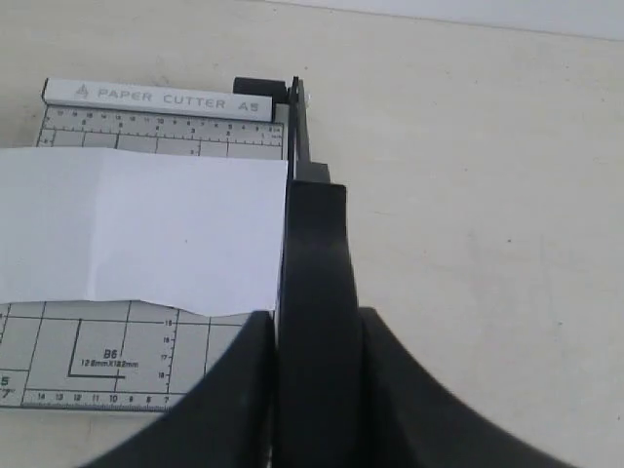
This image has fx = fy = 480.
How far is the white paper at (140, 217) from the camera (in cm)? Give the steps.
True size ~ 10.2 cm
Endpoints: (135, 300), (144, 153)
Size in the image = sqrt((144 - 135)**2 + (300 - 153)**2) = 147 px
Distance = focal length * true size / size in the image = 480 * 10.2 / 147 = 33.3 cm
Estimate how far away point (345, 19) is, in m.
0.447
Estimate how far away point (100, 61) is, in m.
0.406
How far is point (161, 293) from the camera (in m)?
0.299
